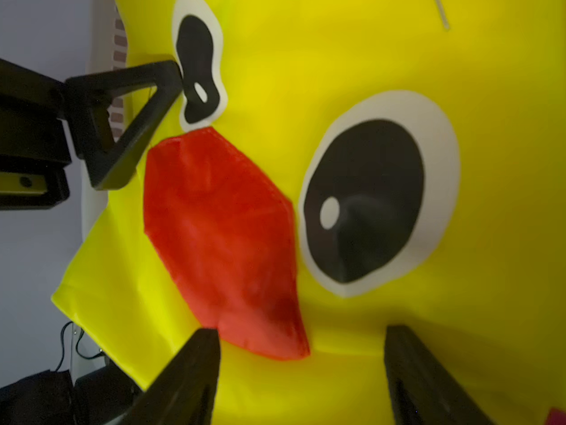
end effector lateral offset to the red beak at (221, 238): Left by 3.2 cm
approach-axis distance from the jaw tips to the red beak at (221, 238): 4.3 cm
